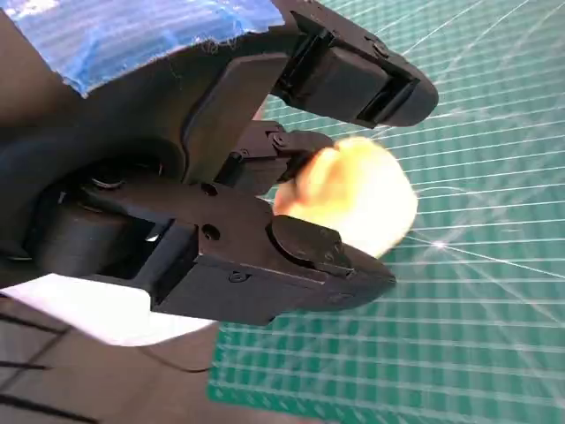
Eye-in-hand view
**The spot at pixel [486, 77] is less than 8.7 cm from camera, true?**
nope

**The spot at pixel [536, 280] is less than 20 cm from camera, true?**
yep

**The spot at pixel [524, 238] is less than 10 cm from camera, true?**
nope

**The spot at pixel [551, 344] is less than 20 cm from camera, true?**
yep

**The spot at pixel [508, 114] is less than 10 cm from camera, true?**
nope

